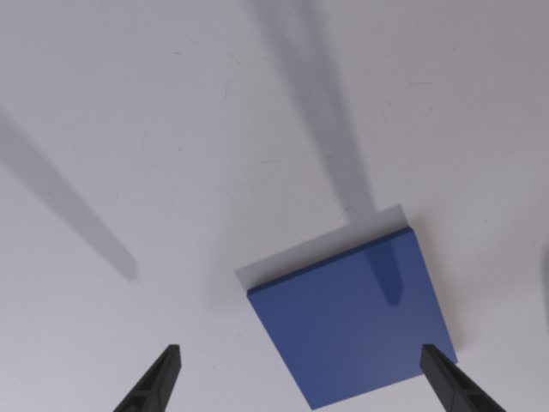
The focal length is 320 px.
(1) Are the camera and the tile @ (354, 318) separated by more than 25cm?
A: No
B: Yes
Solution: A
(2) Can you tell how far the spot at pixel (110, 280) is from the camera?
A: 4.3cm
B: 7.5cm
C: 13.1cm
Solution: C
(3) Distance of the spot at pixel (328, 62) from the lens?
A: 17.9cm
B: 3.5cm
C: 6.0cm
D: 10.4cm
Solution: D
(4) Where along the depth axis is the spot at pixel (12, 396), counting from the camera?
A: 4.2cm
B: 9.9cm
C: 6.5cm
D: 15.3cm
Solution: D
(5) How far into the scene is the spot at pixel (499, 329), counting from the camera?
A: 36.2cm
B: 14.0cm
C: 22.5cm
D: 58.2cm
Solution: B
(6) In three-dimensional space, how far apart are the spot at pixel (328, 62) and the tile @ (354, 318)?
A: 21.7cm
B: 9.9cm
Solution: B
